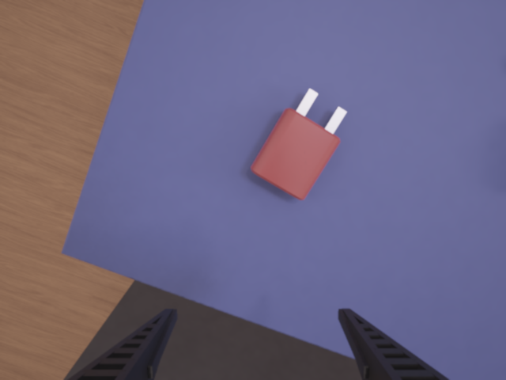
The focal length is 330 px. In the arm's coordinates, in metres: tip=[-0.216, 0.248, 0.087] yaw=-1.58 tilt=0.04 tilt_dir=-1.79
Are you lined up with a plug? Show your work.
Plug: pixel (297, 149)
Going straight down, the gripper lands at: (251, 226)
Error right in the image ≈ 0.029 m
Error up in the image ≈ 0.056 m
Image right, in the arm's axes = (cos(yaw), sin(yaw)) = (cos(-1.58), sin(-1.58)) = (-0.009, -1.000)
Image up, in the arm's axes = (-sin(yaw), cos(yaw)) = (1.000, -0.009)
Move = error right * image right + error up * image up = 0.029 * (-0.009, -1.000) + 0.056 * (1.000, -0.009) = (0.056, -0.030) m
Target = tip + move = (-0.216, 0.248) + (0.056, -0.030) = (-0.160, 0.218) m
Distance to move = sqrt(0.056^2 + (-0.030)^2) = 0.064 m
Lined up (within 0.02 m)? 0.064 >= 0.02, so no
